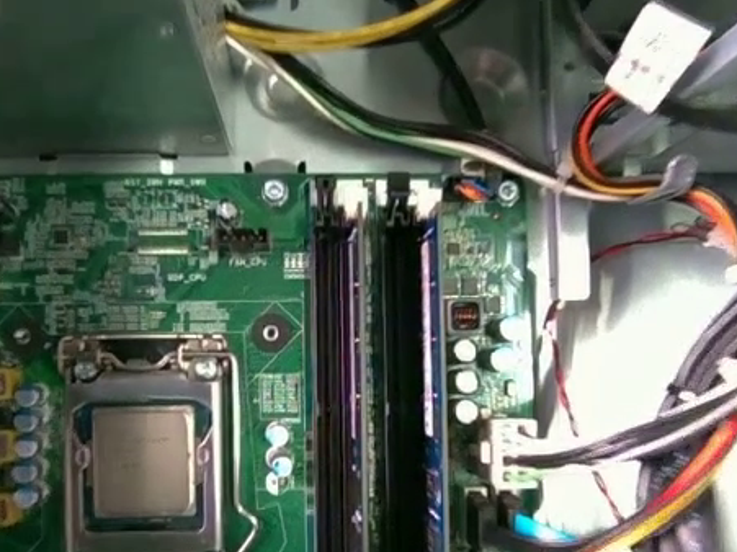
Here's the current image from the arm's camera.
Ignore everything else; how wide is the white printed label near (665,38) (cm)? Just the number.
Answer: 1.4
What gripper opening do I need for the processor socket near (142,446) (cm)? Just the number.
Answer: 2.9
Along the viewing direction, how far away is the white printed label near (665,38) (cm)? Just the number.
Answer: 12.6
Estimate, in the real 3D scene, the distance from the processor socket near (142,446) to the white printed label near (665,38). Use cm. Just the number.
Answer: 16.3
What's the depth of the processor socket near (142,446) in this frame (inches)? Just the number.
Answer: 7.5
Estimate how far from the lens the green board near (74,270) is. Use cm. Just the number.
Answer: 19.7
